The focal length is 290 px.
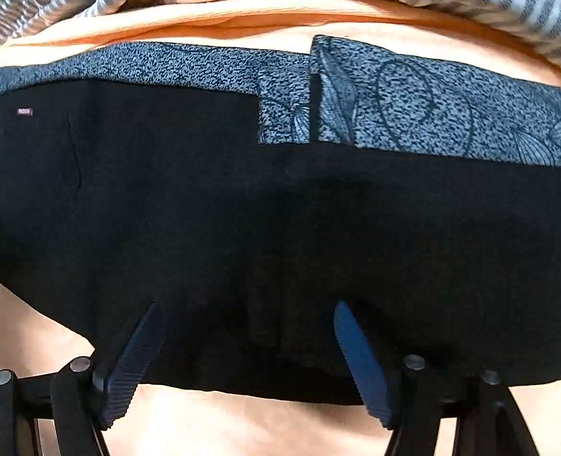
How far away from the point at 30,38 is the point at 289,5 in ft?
0.87

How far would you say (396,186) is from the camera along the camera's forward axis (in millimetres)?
129

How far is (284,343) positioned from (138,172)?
12.1cm

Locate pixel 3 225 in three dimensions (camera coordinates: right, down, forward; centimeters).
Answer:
(-21.3, -0.2, 15.3)

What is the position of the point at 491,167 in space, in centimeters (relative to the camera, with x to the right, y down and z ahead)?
(11.1, -3.1, 12.3)

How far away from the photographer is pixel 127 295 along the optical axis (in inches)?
5.57

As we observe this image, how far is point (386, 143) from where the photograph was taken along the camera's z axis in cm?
13.4

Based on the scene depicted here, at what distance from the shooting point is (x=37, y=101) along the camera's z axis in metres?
0.17

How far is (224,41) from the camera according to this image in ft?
0.56

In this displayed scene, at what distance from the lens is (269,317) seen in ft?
0.43

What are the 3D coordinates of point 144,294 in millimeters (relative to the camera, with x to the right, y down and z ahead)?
(-69, 35, 138)

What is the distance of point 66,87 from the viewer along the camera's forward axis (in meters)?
0.17

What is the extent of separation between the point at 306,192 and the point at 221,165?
0.05m

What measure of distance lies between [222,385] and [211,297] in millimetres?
47

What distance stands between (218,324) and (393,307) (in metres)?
0.08

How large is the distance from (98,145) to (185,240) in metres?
0.09

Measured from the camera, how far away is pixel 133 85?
0.17 m

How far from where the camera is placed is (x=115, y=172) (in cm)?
15.4
